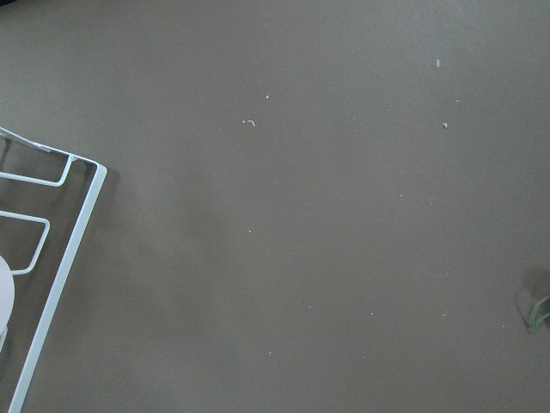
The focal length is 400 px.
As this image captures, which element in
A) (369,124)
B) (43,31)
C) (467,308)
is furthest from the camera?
(43,31)

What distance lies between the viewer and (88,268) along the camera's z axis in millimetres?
322

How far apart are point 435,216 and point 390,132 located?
76mm

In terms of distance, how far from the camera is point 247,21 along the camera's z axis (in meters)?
0.35

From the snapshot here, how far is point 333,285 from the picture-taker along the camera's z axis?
0.31 meters

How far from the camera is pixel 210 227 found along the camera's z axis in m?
0.32

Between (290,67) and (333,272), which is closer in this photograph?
(333,272)

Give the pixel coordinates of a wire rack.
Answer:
[63, 268]

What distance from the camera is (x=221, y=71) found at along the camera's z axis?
344 mm

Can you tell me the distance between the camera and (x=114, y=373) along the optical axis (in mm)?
308

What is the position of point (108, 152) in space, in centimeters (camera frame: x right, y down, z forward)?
(-14.0, -4.7, 33.7)

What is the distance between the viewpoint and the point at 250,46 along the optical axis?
34.7 centimetres

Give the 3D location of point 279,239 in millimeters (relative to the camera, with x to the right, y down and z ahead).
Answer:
(3, 24, 319)

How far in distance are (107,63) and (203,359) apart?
0.26 meters

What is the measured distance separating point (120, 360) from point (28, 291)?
3.72 inches

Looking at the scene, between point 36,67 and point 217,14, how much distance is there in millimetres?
167

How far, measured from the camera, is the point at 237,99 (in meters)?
0.34

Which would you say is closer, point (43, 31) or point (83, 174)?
point (83, 174)
